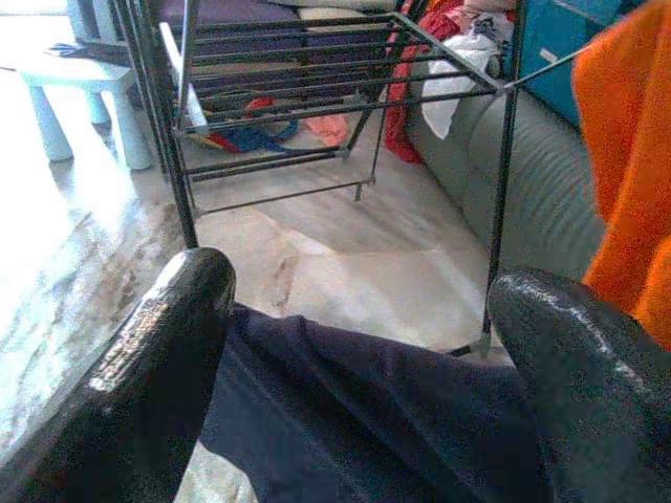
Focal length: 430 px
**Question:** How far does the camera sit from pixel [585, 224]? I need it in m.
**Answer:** 0.726m

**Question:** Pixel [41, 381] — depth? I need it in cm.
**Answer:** 79.9cm

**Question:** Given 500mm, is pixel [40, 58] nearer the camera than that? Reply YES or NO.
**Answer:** NO

